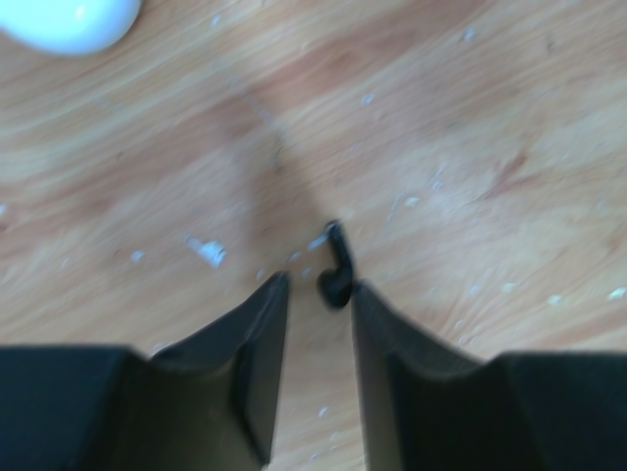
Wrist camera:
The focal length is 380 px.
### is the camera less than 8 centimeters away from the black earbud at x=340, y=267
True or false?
False

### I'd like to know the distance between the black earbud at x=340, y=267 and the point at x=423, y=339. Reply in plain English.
Between the black earbud at x=340, y=267 and the point at x=423, y=339, the distance is 6.5 centimeters.

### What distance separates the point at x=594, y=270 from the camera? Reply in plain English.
The distance from the camera to the point at x=594, y=270 is 15.3 centimeters.

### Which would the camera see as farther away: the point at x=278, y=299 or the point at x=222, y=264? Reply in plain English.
When the point at x=278, y=299 and the point at x=222, y=264 are compared by camera distance, the farther is the point at x=222, y=264.

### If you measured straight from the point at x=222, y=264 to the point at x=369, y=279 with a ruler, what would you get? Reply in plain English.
Measured point to point, the point at x=222, y=264 and the point at x=369, y=279 are 5.8 centimeters apart.

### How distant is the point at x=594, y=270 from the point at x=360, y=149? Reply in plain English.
The actual distance between the point at x=360, y=149 and the point at x=594, y=270 is close to 10.7 centimeters.

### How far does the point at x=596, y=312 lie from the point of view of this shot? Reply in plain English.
The distance from the camera to the point at x=596, y=312 comes out to 15.8 centimeters.

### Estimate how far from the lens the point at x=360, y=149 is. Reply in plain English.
The point at x=360, y=149 is at a depth of 13.8 centimeters.

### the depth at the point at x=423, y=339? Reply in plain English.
The camera is separated from the point at x=423, y=339 by 8.7 centimeters.

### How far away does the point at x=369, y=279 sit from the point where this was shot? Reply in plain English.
The point at x=369, y=279 appears at a camera distance of 15.2 centimeters.

